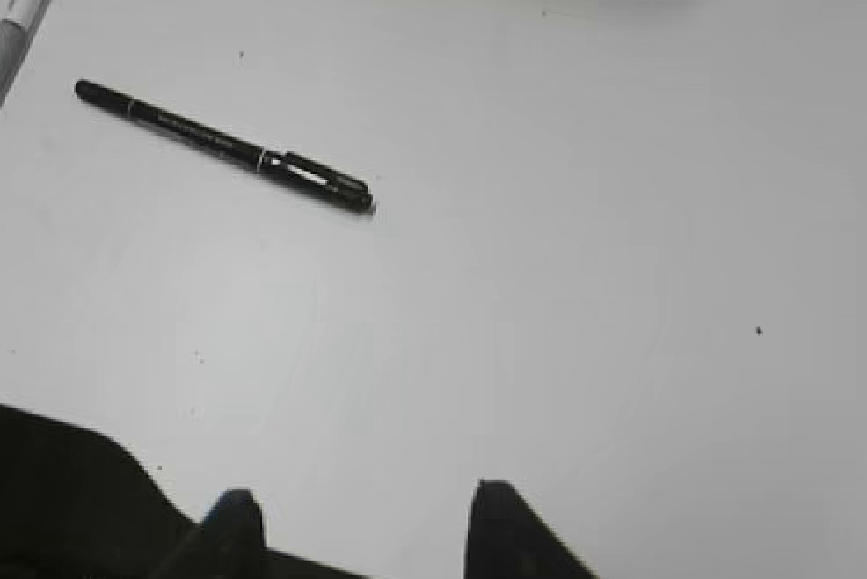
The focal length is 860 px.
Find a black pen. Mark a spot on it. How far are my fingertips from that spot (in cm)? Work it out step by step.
Where the fingertips would meet: pixel (369, 555), depth ≈ 12.1 cm
Black pen: pixel (224, 146), depth ≈ 35.9 cm
Forward = object depth - fingertip depth = 35.9 - 12.1 = 23.8 cm
Right of the fingertips ≈ -6.2 cm
Down from the fingertips ≈ -12.0 cm
Distance = √(forward² + right² + down²) = √(23.8² + (-6.2)² + (-12.0)²) = 27.4 cm
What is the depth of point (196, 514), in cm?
33.1
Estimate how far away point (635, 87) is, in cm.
36.6
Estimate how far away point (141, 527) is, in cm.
36.3
